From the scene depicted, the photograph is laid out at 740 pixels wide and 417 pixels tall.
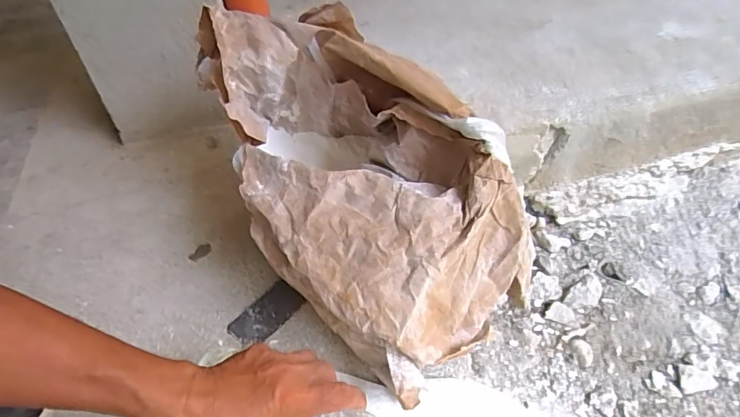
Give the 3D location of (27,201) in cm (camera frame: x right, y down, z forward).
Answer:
(-64.7, -1.3, 88.3)

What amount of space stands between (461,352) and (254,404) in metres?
0.230

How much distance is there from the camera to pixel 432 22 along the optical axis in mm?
1290

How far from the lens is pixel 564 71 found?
1.080 meters

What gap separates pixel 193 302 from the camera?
0.679m

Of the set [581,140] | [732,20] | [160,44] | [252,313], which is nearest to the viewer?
[252,313]

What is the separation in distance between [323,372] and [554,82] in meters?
0.874

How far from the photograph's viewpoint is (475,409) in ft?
1.809

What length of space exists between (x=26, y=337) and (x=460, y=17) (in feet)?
4.004

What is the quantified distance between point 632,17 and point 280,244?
119.2 cm

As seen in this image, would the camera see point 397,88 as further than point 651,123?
No

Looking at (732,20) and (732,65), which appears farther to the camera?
(732,20)

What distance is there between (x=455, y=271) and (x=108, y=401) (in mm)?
337

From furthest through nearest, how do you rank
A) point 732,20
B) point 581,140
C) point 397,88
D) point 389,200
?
point 732,20, point 581,140, point 397,88, point 389,200

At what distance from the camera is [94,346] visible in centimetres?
35.3

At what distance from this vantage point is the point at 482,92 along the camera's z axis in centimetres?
104.5

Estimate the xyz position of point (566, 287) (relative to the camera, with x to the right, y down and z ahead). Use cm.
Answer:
(39.1, 15.8, 98.0)

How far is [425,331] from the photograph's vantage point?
0.505 meters

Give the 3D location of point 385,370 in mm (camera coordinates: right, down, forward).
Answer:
(18, 190, 560)

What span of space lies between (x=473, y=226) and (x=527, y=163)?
1.851ft

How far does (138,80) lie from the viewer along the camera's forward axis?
87.4cm

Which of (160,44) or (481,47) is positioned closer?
(160,44)

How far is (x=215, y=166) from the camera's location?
879 millimetres
